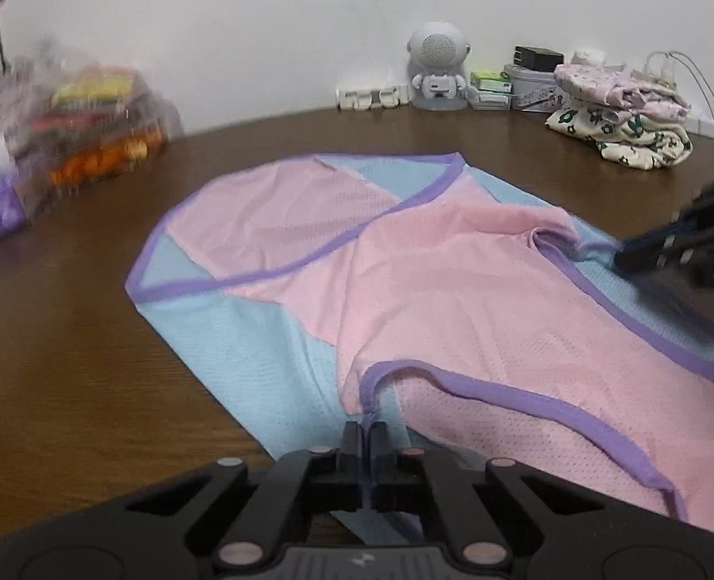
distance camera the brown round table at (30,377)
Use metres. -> It's roughly 0.228 m from the lens.
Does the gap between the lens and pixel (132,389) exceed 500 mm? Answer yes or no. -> no
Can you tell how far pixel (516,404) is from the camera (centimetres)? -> It's 17.2 cm away.
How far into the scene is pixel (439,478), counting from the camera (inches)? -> Its depth is about 3.5 in.
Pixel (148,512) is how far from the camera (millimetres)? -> Its depth is about 68 mm.
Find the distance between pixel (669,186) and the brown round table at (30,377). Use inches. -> Approximately 24.0 in.
